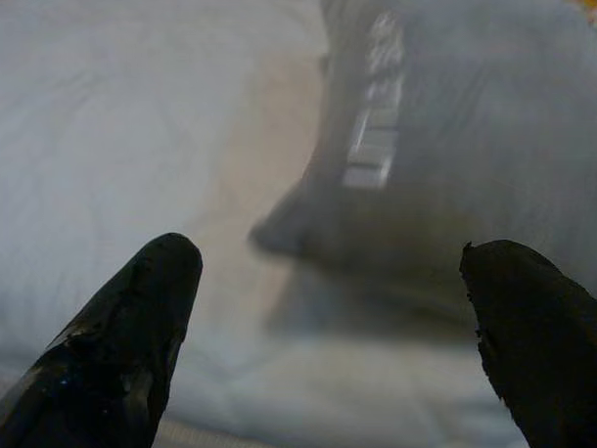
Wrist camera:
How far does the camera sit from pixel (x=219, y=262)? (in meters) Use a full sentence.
Seen from the camera, pixel (x=219, y=262) lies at a depth of 0.295 m.

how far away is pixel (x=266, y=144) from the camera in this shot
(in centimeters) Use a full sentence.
The estimated depth of pixel (x=266, y=144) from the camera is 38.9 cm.

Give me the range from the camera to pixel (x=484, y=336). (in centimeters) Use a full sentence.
Looking through the camera, pixel (x=484, y=336) is about 9.1 cm away.

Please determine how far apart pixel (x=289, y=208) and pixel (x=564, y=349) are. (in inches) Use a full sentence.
Pixel (x=289, y=208) and pixel (x=564, y=349) are 5.8 in apart.

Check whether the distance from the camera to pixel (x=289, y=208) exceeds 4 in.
Yep.

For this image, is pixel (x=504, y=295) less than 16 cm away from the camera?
Yep.

